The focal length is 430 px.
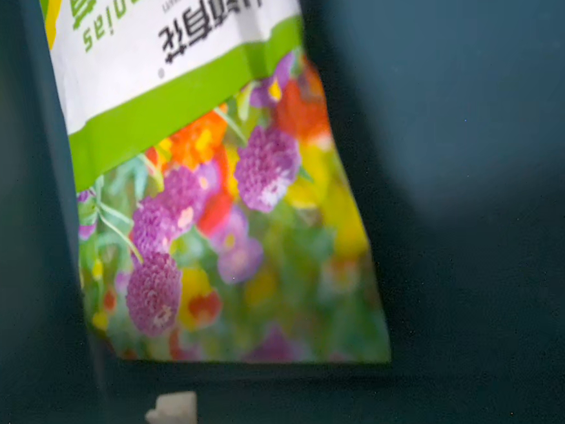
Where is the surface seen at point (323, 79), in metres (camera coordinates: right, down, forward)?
(0.008, -0.027, 0.100)

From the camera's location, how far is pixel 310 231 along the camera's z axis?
97 millimetres

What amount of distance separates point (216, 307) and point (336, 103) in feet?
0.178

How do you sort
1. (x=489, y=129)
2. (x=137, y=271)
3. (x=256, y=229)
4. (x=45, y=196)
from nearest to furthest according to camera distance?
(x=489, y=129), (x=256, y=229), (x=137, y=271), (x=45, y=196)

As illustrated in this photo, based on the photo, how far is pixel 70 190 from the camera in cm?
15.5

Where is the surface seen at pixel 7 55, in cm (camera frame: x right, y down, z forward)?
(-10.7, -5.7, 15.6)

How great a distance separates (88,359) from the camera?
14.7cm

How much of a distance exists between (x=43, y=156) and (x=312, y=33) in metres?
0.113

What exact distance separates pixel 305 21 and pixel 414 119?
34mm

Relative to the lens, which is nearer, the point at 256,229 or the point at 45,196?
the point at 256,229

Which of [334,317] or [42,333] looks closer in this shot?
[334,317]

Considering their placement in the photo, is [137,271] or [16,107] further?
[16,107]

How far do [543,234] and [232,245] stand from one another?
0.201 feet

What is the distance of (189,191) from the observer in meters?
0.113

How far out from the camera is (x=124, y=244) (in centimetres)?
12.8

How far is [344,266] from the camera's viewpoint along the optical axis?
0.095 metres

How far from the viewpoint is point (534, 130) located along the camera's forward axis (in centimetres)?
7.7

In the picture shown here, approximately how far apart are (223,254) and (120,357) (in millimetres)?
63

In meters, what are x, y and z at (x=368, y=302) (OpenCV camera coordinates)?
(0.017, 0.018, 0.094)

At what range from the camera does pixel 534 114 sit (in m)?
0.076

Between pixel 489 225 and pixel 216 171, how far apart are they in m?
0.059

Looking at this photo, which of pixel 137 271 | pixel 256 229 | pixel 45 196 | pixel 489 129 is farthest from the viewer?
pixel 45 196

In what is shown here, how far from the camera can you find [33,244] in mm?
144
